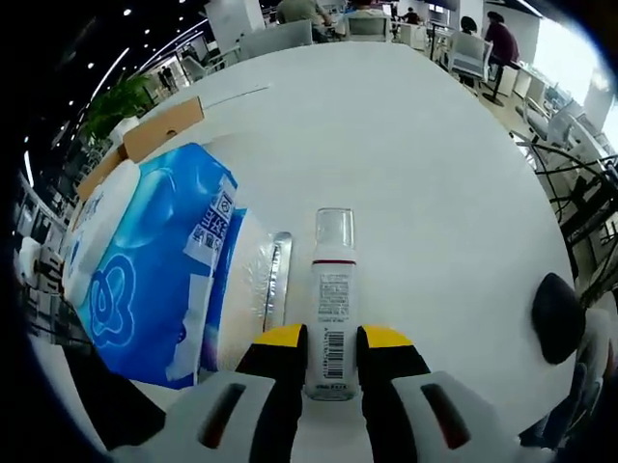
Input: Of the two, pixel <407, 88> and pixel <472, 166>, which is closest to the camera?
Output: Pixel <472, 166>
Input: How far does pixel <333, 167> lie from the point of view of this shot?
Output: Approx. 20.1 centimetres
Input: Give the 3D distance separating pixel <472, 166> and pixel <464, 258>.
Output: Approx. 12.2 centimetres
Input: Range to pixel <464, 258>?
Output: Approx. 14.0 centimetres
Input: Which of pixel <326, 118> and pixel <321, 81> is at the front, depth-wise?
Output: Pixel <326, 118>
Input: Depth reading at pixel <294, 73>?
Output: Approx. 38.3 centimetres
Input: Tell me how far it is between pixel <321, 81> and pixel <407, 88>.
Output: Approx. 17.2 centimetres
